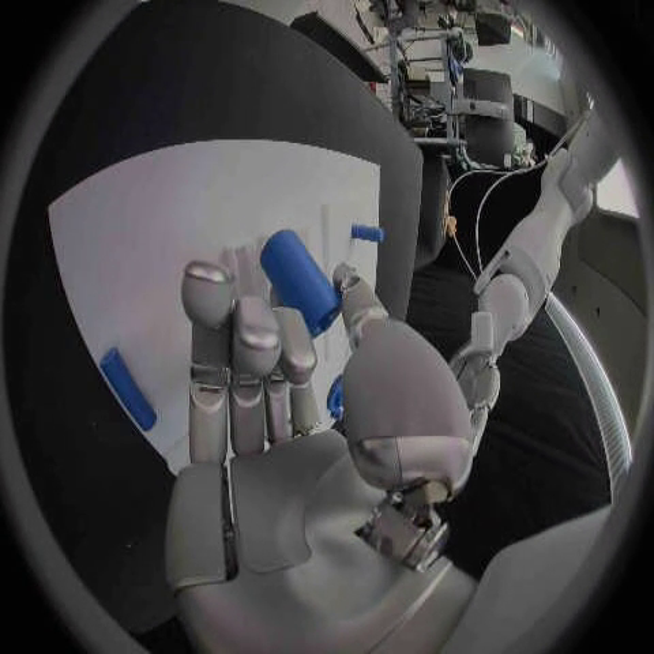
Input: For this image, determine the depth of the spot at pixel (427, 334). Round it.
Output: 126 cm
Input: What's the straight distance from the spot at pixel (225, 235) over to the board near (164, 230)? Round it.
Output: 5 cm
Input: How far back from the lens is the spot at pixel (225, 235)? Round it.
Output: 12 cm
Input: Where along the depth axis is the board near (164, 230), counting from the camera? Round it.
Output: 8 cm
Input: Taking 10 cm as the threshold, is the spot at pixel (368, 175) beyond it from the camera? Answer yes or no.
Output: yes
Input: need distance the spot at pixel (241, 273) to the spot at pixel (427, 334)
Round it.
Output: 142 cm
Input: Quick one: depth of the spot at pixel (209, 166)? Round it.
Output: 9 cm
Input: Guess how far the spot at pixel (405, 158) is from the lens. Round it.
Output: 35 cm
